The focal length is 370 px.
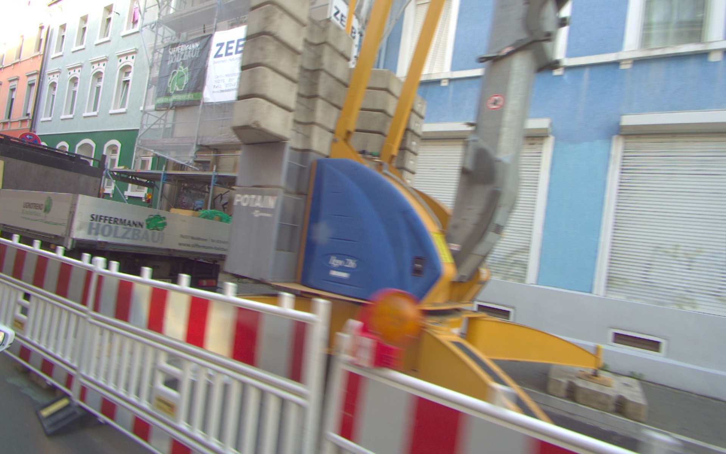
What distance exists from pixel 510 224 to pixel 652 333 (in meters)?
3.85

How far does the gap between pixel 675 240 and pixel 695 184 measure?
2.82 ft

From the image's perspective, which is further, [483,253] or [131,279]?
[131,279]

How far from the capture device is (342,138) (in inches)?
166

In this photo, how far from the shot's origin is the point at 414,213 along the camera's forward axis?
131 inches

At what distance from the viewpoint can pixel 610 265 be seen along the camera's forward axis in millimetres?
6147

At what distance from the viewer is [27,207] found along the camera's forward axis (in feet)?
17.2

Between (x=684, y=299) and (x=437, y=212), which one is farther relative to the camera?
(x=684, y=299)

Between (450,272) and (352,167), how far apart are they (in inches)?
53.4

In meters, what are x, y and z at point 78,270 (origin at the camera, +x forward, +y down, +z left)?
(4.90, 0.42, 3.75)

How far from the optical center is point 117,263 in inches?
212

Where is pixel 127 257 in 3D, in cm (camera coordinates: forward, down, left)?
(530, 27, 336)

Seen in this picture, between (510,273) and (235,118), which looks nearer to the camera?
(235,118)

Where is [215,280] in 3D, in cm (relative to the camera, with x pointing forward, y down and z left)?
(654, 73, 261)

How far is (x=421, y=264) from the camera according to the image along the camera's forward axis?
3250 millimetres

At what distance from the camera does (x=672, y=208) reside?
19.1ft

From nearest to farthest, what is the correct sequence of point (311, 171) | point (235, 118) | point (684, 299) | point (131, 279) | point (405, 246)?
point (405, 246)
point (235, 118)
point (311, 171)
point (684, 299)
point (131, 279)

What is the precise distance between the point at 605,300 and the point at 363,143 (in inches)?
184

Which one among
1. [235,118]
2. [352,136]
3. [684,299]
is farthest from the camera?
[684,299]

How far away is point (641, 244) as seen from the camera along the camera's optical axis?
5.98m

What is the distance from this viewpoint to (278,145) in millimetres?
3819

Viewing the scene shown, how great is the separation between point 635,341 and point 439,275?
476 centimetres

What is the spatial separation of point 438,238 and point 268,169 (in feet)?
6.16
